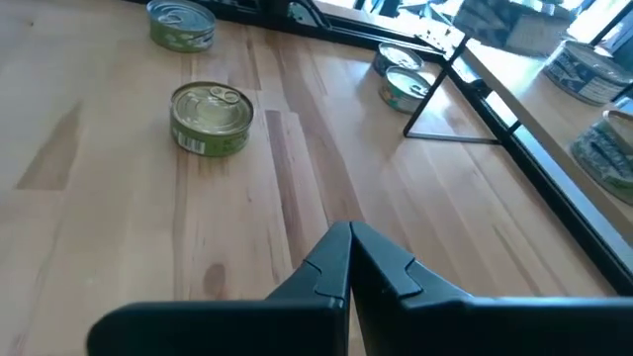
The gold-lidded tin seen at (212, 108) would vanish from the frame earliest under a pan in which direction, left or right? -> Right
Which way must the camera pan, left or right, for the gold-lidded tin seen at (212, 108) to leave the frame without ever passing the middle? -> Right
